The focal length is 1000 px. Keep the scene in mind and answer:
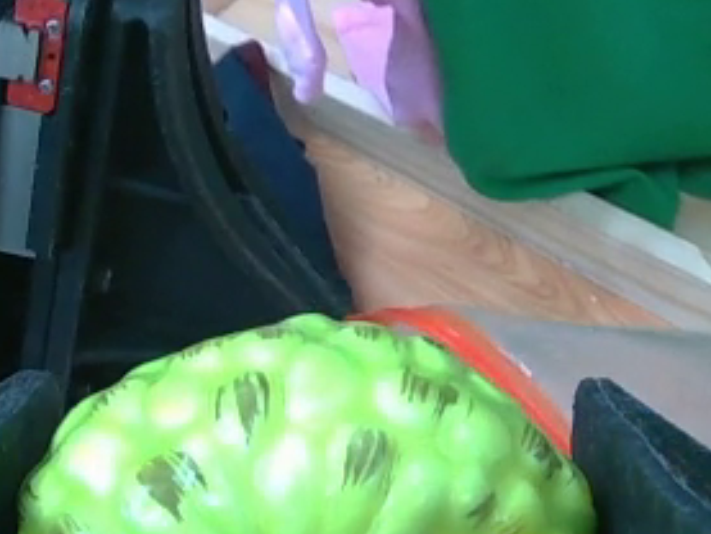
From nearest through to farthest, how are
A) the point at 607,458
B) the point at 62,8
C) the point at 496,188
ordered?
1. the point at 607,458
2. the point at 62,8
3. the point at 496,188

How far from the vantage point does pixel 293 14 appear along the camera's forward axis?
365mm

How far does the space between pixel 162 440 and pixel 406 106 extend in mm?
422

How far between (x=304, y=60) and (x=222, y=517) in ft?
0.945

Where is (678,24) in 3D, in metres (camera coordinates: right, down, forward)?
(0.145, -0.109, 0.447)

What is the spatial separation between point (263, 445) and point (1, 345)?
116mm

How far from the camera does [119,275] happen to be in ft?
0.679

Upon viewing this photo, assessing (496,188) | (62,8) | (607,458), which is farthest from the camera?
(496,188)

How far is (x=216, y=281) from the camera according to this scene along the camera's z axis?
0.693 ft

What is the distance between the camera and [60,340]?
0.200 metres

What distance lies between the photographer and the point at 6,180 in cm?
17.5

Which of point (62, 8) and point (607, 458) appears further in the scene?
point (62, 8)

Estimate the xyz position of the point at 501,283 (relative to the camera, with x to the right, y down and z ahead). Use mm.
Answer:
(81, 9, 555)

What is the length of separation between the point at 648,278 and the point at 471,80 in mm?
151

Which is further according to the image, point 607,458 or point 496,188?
point 496,188

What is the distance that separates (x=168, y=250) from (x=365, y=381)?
10.7cm

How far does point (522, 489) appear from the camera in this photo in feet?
0.346

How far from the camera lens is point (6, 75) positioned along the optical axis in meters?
0.161

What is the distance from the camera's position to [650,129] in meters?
0.489

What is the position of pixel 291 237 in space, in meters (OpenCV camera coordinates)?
(-0.015, -0.007, 0.229)

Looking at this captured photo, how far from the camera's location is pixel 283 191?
0.552m

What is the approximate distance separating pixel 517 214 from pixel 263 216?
0.346 metres
